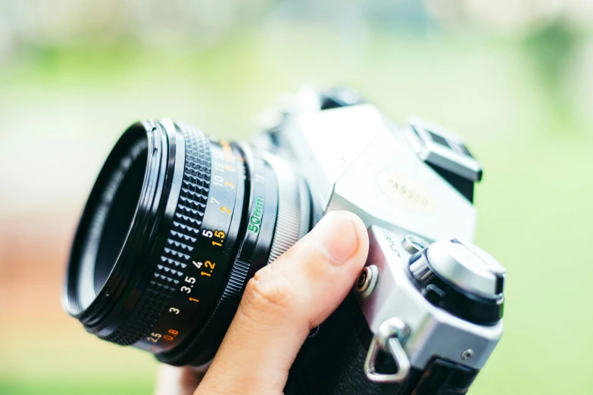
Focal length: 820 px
**Question:** How long is it, the focus ring seen at (173, 241)? Measure in cm. Digits only.
**Answer:** 6.1

**Question:** In the real world, how wide is the camera seen at (260, 209)? Measure in cm. Digits only.
**Answer:** 12.3

**Question:** Need to know how long the camera strap ring seen at (391, 346) is before moving on. Measure in cm. Digits only.
**Answer:** 1.7

**Question:** Can the hand, opened 20 cm, get around the black camera lens?
**Answer:** Yep.

**Question:** How far away does the silver camera body sit from the point where this was shot? Measure in cm. Digits only.
**Answer:** 23.8

**Question:** how far between the black camera lens seen at (179, 237) and the silver camera body seen at (400, 227)
Measure in cm. Digits only.
**Answer:** 6.3

**Question:** In this image, which is closer: the camera seen at (260, 209) or the camera strap ring seen at (391, 346)?
**Answer:** camera strap ring

